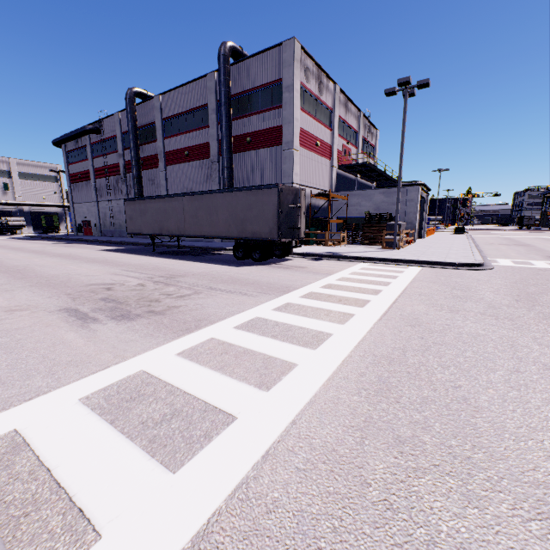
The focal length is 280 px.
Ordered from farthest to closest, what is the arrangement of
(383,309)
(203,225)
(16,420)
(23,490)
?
1. (203,225)
2. (383,309)
3. (16,420)
4. (23,490)

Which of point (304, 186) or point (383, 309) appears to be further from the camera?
point (304, 186)

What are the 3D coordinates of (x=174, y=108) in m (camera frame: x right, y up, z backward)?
(-10.24, 16.86, -27.88)

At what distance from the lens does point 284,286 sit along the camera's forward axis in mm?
9320

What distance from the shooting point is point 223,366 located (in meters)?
4.16

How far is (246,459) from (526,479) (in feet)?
7.84

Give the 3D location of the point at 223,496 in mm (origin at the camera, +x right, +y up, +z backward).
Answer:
(-414, -1760, -2188)

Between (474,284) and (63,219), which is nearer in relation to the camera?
(474,284)

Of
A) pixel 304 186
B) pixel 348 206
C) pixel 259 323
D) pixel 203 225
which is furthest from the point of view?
pixel 348 206

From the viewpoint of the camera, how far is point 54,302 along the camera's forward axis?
24.7 ft

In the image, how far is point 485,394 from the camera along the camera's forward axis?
3.47 meters

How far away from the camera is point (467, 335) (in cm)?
525

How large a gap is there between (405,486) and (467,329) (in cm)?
437

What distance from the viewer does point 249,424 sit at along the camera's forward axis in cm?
297

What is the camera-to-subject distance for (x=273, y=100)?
2177 centimetres

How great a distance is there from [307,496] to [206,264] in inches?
513

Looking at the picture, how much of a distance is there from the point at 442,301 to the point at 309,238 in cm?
1535

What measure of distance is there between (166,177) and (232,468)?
106ft

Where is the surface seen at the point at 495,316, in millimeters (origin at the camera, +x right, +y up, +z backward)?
(5041, -953, -6289)

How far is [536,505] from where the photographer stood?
2105mm

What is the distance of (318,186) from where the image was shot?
25.9 m

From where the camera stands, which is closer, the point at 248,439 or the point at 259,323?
the point at 248,439

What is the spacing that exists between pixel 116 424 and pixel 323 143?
90.5ft
